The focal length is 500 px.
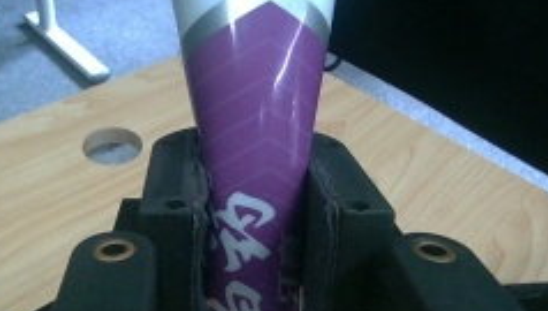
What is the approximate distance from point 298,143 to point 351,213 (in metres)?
0.02

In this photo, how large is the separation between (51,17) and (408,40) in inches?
43.81

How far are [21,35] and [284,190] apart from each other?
1792 millimetres

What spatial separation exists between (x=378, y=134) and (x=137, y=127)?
222 millimetres

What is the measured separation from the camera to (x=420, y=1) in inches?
51.25

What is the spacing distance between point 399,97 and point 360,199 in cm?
148.9

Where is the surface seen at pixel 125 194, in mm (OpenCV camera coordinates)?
(-112, 30, 365)

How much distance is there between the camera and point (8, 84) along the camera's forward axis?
1.38 metres

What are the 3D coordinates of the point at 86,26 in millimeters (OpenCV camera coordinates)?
(-678, -469, 1725)

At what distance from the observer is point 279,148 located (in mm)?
88

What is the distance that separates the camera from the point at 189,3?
84mm

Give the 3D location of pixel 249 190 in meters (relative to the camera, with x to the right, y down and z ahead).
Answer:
(-0.004, 0.006, 0.089)

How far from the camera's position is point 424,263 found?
74 millimetres

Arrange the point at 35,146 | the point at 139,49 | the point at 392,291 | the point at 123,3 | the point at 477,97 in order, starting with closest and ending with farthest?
the point at 392,291 → the point at 35,146 → the point at 477,97 → the point at 139,49 → the point at 123,3

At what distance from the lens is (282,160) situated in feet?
0.29

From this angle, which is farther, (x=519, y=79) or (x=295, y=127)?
(x=519, y=79)

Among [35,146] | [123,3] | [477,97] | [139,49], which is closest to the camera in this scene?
[35,146]

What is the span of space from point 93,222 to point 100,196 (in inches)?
1.00

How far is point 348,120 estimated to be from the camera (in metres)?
0.49

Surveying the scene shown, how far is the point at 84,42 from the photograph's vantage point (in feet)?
5.38

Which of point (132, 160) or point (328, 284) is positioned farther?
point (132, 160)

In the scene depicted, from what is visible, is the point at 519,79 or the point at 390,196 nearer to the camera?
the point at 390,196

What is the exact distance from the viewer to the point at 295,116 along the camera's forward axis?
8.9 cm
